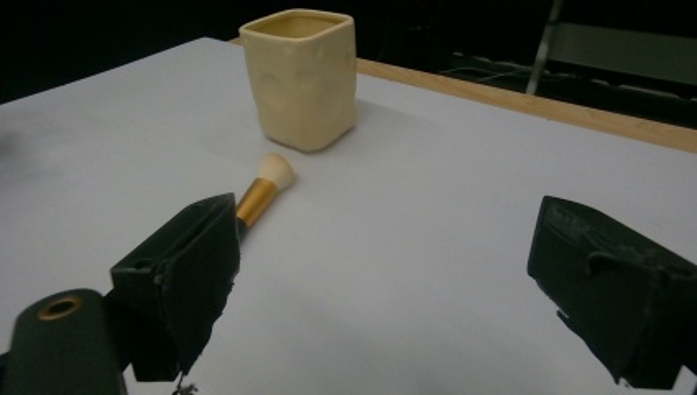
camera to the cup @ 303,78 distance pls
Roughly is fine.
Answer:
around 30 centimeters
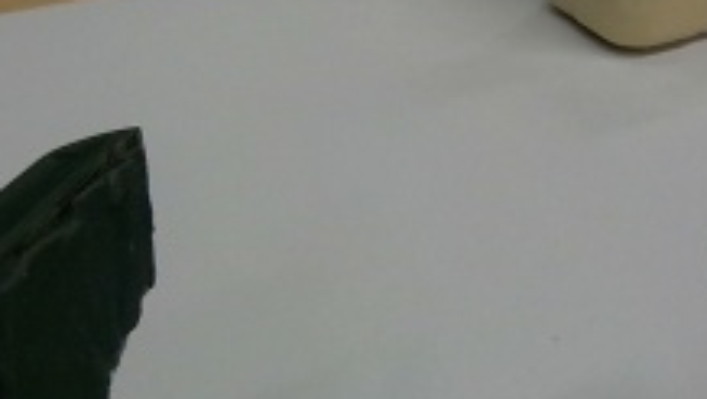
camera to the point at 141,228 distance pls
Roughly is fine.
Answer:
around 9 centimeters
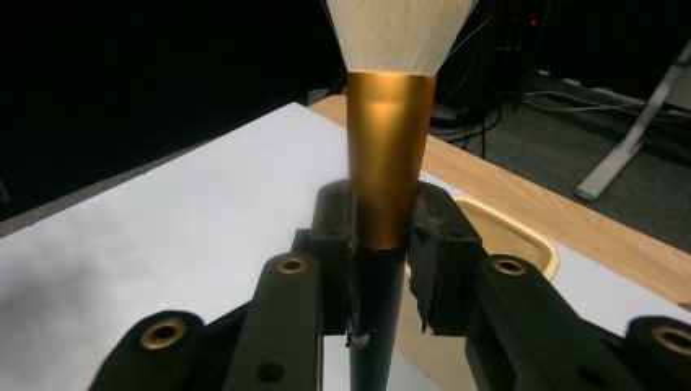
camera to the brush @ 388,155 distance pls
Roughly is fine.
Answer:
around 8 centimeters
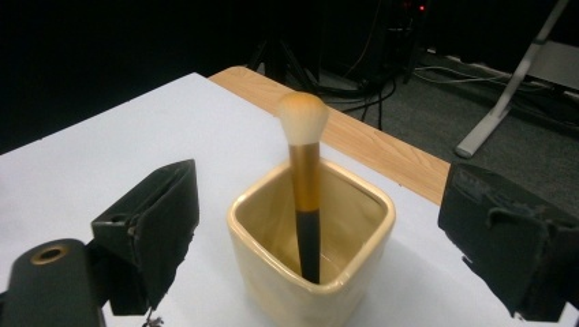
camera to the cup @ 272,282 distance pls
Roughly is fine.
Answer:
around 17 centimeters
